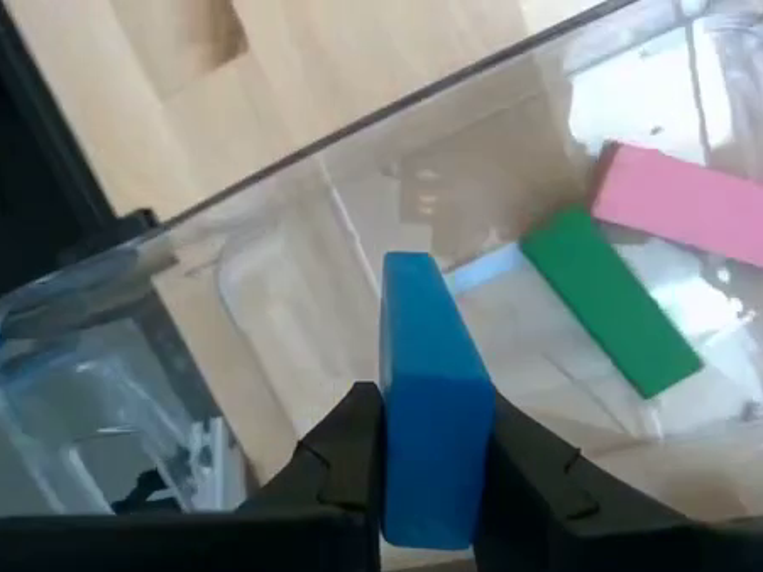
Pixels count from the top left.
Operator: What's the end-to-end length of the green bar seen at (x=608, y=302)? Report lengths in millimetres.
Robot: 75 millimetres
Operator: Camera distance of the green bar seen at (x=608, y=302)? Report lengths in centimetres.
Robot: 19.1 centimetres
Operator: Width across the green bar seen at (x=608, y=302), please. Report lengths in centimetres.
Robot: 2.4 centimetres
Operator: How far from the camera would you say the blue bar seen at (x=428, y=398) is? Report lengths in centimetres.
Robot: 7.9 centimetres
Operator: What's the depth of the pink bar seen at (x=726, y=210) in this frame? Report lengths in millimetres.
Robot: 173 millimetres
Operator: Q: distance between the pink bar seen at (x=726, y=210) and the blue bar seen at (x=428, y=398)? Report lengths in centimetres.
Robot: 14.7 centimetres
